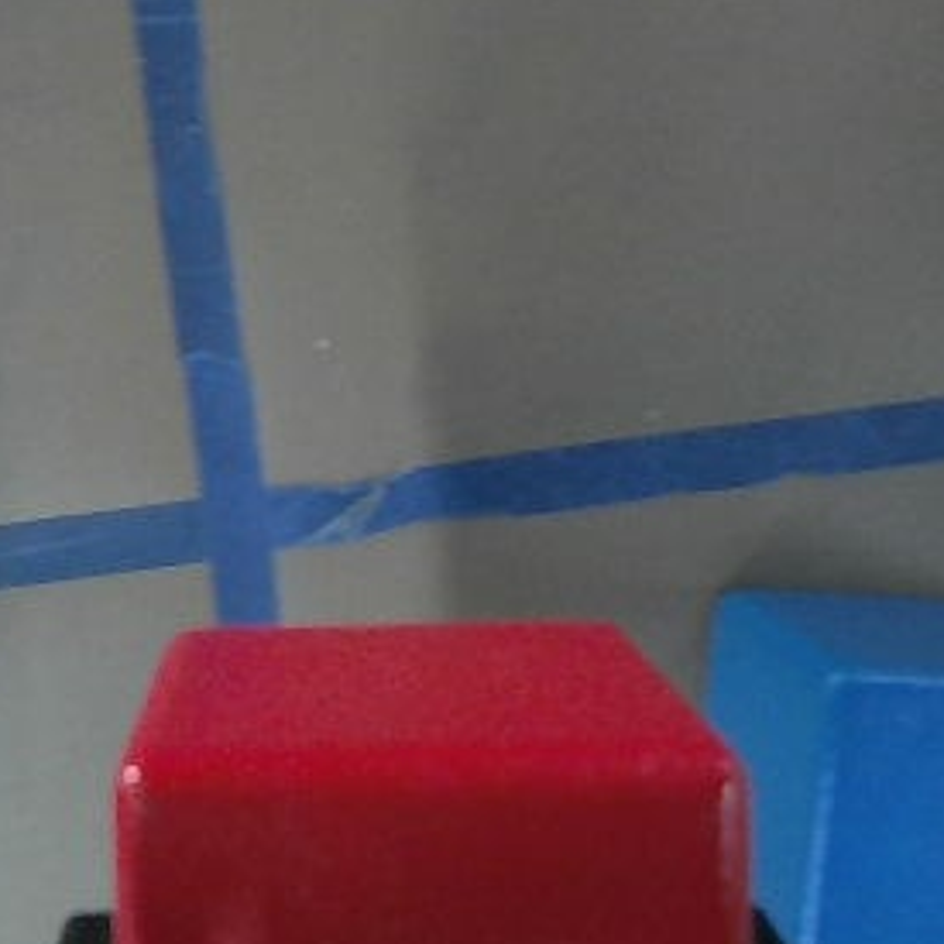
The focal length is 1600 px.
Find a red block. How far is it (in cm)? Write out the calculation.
Position in the image: (434, 863)
Endpoints: (118, 933), (746, 933)
Span in the image = 746 - 118 = 628 px
Physical span ≈ 5.0 cm
Depth = focal length · physical span / span in the image = 1600 · 5.0 / 628 = 12.7 cm
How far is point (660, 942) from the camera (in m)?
0.13
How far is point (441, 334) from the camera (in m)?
0.24
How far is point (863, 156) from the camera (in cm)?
24.1
